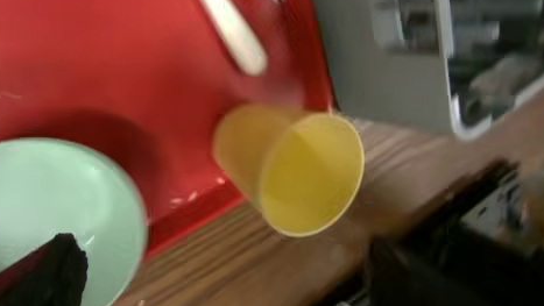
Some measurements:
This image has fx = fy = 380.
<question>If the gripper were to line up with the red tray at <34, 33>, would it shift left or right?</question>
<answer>Hmm, left.</answer>
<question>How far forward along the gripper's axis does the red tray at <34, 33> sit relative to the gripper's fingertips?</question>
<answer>Still 14.0 centimetres.</answer>
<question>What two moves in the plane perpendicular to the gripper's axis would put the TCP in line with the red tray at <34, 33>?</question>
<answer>The gripper should go 10.7 centimetres to the left and 2.3 centimetres up.</answer>
